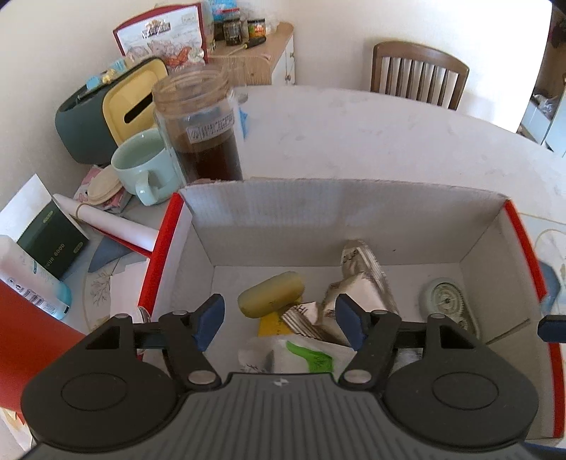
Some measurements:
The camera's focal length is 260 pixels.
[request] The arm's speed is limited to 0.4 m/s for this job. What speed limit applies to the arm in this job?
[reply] The arm's speed limit is 0.4 m/s.
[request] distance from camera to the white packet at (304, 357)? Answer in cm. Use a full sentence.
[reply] The distance between the lens and the white packet at (304, 357) is 14.0 centimeters.
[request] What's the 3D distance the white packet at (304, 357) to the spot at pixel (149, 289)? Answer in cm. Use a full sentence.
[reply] From the white packet at (304, 357) to the spot at pixel (149, 289) it is 9.9 centimeters.
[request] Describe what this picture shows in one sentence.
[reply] A black gripper reaches over a white box with red edges holding a few small items, on a white table with a mug, a jar and other clutter beside it.
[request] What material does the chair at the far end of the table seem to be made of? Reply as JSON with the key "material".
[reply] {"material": "wood"}
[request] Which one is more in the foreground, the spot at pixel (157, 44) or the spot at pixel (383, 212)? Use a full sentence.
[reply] Between the spot at pixel (157, 44) and the spot at pixel (383, 212), the lens is nearest to the spot at pixel (383, 212).
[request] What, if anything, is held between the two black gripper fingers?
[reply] nothing clearly held
